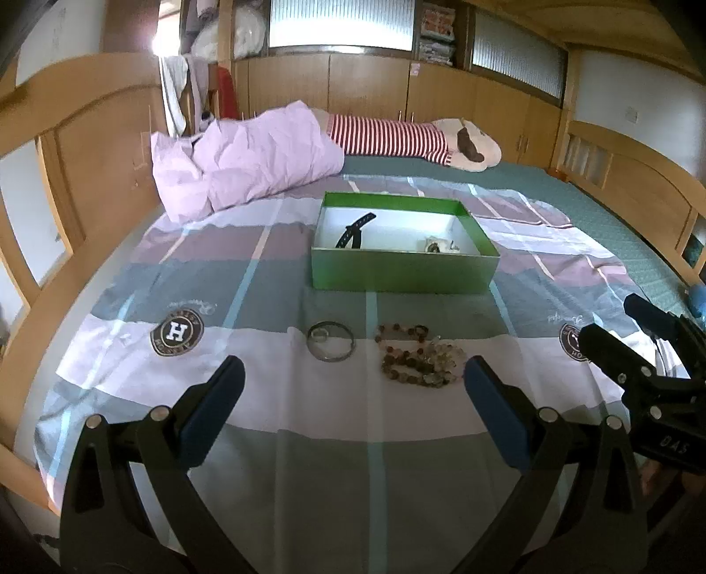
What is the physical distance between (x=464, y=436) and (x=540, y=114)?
69.81 inches

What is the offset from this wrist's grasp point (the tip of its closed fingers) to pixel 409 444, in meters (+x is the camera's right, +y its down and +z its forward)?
(0.055, 0.124, 0.095)

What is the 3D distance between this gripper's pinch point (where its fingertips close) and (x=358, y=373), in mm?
173

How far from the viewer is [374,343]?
32.3cm

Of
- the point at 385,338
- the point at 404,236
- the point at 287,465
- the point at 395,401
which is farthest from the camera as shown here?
the point at 404,236

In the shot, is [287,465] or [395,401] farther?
[395,401]

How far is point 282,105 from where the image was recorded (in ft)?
3.47

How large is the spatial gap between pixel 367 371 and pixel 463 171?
0.95 meters

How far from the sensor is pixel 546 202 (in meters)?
0.82

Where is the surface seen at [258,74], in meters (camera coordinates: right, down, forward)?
(-0.439, -0.957, 0.938)

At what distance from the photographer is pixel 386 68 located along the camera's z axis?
98.6 centimetres

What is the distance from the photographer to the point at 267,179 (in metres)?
0.61

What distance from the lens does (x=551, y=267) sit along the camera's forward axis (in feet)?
1.54

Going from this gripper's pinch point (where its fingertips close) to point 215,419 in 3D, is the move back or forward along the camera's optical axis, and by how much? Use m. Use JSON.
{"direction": "back", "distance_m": 0.053}

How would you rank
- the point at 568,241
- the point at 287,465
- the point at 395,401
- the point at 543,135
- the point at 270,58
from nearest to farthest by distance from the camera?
the point at 287,465 < the point at 395,401 < the point at 568,241 < the point at 270,58 < the point at 543,135

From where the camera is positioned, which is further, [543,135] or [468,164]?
[543,135]

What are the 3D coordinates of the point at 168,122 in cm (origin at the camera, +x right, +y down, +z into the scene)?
(-51.8, -44.4, 53.3)

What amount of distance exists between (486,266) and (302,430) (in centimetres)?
32.4

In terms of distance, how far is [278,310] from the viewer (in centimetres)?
35.6

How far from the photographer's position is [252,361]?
0.29 m

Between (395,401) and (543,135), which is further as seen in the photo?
(543,135)

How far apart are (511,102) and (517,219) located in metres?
1.02

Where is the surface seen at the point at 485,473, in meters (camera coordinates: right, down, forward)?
(0.131, 0.190, 0.193)

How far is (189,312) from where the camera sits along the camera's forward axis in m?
0.34

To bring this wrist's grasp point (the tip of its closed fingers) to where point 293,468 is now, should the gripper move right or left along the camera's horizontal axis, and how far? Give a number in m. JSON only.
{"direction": "left", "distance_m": 0.054}

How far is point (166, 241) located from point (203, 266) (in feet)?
0.53

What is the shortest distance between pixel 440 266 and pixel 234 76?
1.28 m
